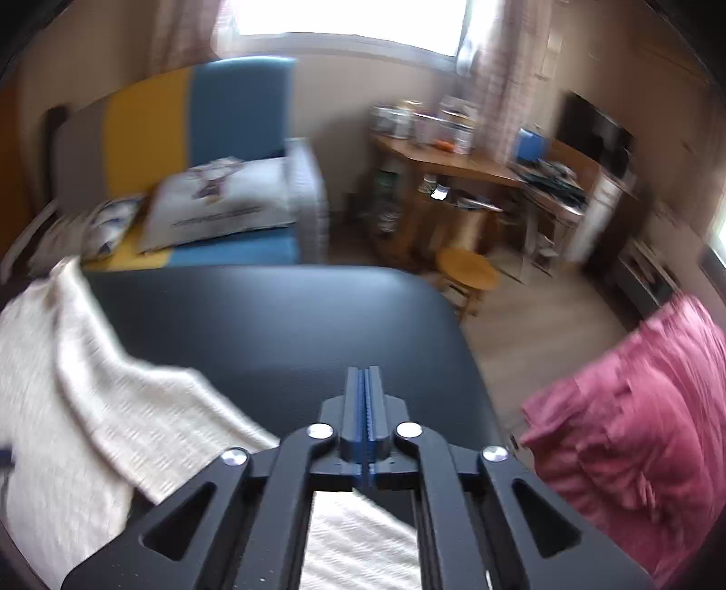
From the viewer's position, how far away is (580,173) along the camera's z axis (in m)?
1.116

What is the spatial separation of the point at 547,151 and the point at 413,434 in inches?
76.54

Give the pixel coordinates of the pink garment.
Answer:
(635, 431)

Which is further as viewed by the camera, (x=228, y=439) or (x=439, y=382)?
(x=439, y=382)

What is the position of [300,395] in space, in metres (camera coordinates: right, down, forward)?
(-0.055, 0.090, 0.256)

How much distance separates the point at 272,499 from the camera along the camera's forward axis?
51 millimetres

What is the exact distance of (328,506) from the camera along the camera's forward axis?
0.585 feet

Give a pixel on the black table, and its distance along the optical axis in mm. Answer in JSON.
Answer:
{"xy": [282, 326], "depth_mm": 312}

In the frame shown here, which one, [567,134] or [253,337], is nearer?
[253,337]

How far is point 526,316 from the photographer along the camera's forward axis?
1.155 metres

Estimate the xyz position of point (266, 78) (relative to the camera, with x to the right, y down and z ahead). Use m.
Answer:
(-0.311, -0.768, 0.688)

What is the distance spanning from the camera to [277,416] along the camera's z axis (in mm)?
237

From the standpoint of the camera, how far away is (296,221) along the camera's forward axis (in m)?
0.593

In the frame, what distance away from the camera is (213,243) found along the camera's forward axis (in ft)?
2.315

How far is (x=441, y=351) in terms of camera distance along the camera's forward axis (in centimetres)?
31.4

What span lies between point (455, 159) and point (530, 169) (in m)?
0.568

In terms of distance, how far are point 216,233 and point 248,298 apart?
492 millimetres

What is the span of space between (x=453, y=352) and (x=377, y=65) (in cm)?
127.4
